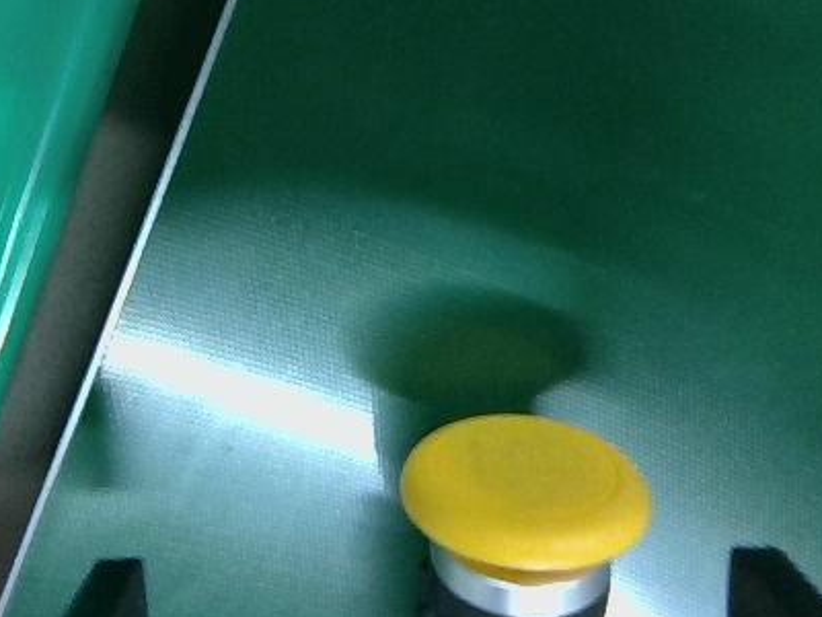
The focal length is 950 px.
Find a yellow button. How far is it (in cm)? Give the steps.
Pixel: (516, 492)
Edges: (401, 495), (648, 495)
Size in pixels = 648 - 401 = 247 px
Actual size ≈ 3.8 cm
Distance = focal length * actual size / size in pixels = 950 * 3.8 / 247 = 14.6 cm
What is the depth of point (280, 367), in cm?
16.2
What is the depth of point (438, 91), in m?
0.153
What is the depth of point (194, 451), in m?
0.164
